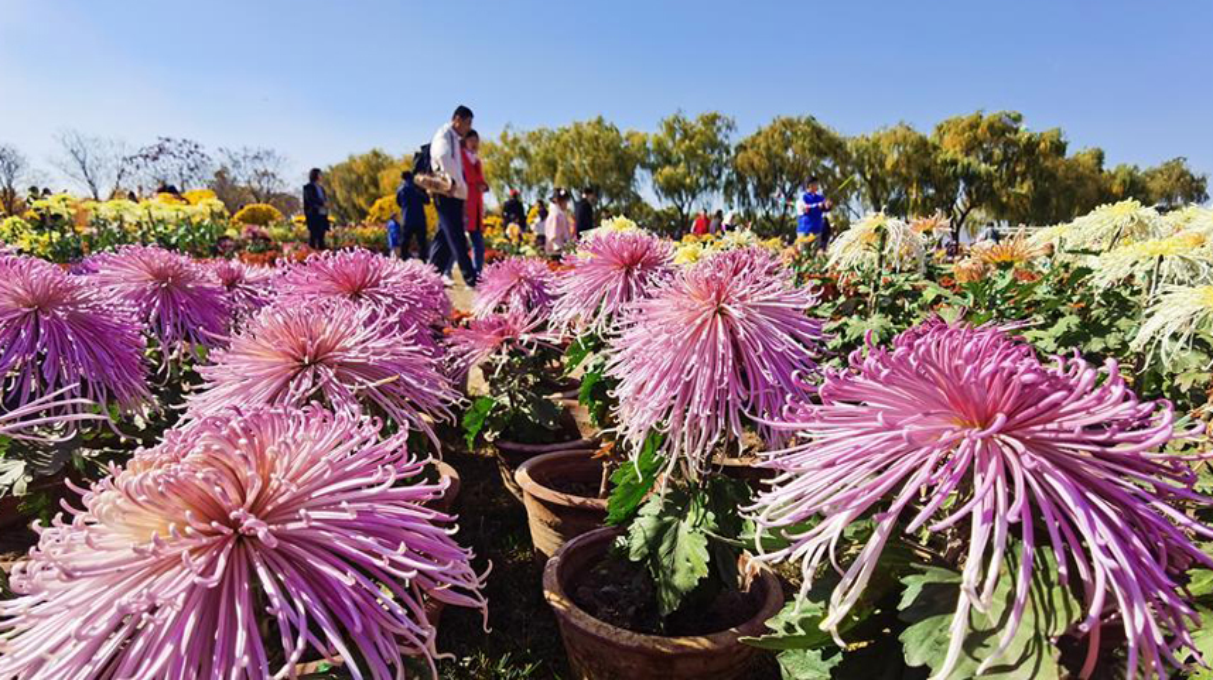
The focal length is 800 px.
Which is farther from the spot the photo was taken from, the terracotta flower pot near (557, 503) or the clay pot rim near (645, 638)? Answer: terracotta flower pot
Measure the clay pot rim near (645, 638) to the terracotta flower pot near (557, 503), straight line. Give it in cm. Answer: 29.7
How long is the clay pot rim near (645, 638), as best you can tell? Give it in cm. Answer: 19.8
So how long's the spider chrysanthemum bloom near (327, 366)? Give it in cm. Answer: 19.6
